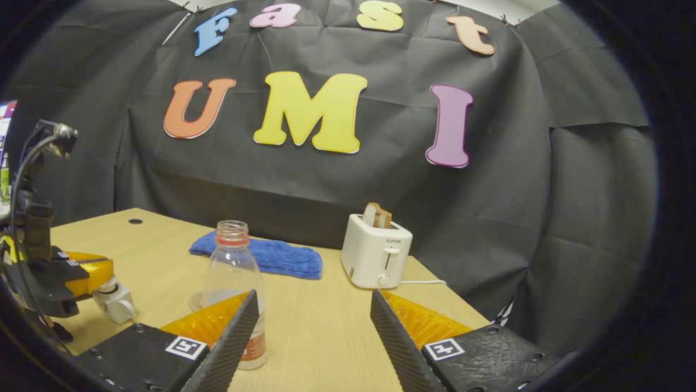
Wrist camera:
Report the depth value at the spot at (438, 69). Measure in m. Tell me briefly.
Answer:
About 0.646 meters.
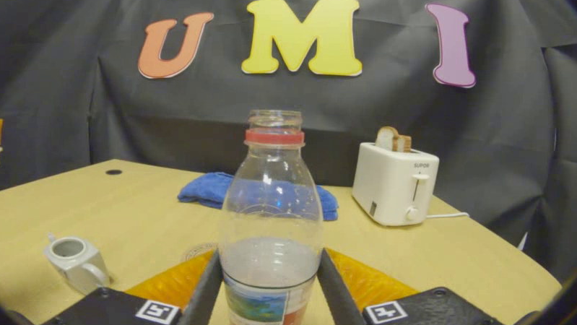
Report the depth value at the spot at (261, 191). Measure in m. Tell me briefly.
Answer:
About 0.112 meters.
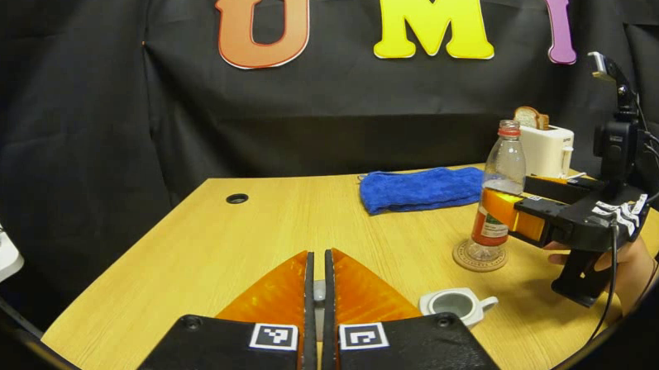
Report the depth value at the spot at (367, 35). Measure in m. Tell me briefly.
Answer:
About 0.558 meters.
